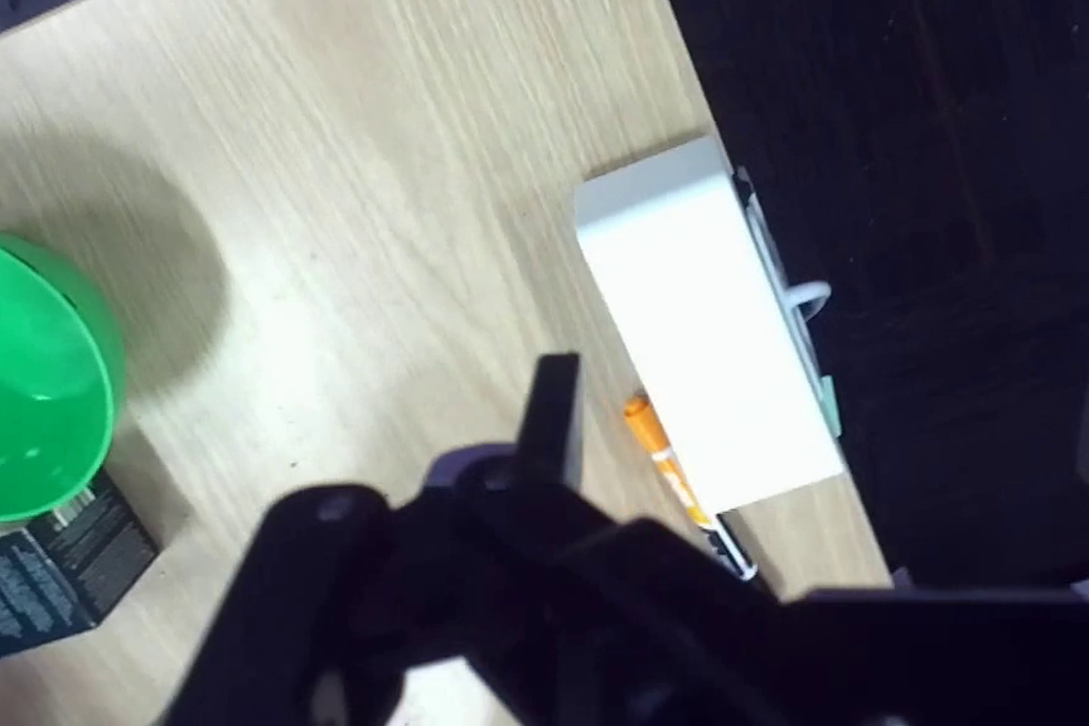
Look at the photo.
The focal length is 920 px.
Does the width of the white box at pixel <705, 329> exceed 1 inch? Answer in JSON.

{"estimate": true}

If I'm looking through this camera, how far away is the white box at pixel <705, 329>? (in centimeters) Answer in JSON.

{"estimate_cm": 43.7}

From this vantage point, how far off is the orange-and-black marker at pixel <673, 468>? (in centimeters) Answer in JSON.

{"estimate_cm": 50.5}

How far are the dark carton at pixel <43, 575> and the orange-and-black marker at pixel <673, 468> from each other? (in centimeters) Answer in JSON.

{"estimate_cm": 33.4}

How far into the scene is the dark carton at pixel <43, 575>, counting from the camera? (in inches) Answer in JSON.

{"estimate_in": 19.1}

